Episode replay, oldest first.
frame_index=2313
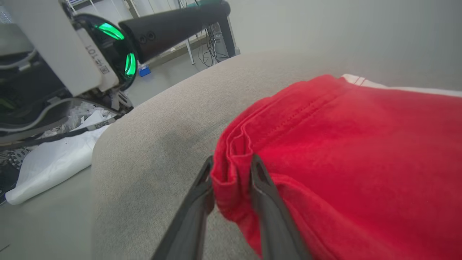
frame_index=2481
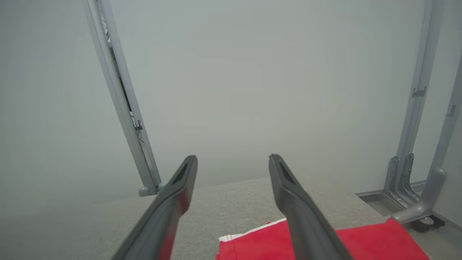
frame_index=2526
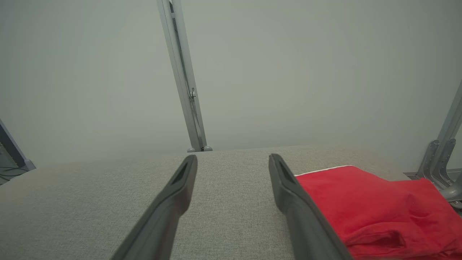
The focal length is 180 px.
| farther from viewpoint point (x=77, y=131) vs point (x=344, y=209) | Point (x=77, y=131). |
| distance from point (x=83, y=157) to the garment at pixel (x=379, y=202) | 112.9 cm. |
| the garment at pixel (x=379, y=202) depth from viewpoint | 20.0 cm. |
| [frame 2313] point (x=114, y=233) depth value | 16.5 cm. |
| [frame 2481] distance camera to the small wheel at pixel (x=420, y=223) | 58.8 cm. |
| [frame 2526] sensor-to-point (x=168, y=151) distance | 81.7 cm. |
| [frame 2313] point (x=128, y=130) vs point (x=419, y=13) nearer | Point (x=128, y=130). |
